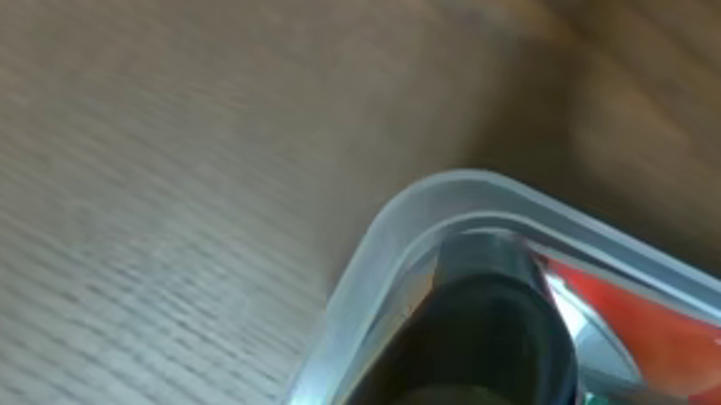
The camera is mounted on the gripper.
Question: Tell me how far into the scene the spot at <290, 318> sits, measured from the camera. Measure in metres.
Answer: 0.247 metres

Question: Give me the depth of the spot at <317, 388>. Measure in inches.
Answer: 9.8 inches

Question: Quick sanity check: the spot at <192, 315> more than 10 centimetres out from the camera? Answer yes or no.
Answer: yes

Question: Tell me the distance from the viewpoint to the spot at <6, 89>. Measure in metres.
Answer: 0.246 metres

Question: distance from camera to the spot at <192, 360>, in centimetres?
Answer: 25.1 centimetres

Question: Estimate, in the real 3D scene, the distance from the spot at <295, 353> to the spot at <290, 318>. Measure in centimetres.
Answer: 1.1 centimetres

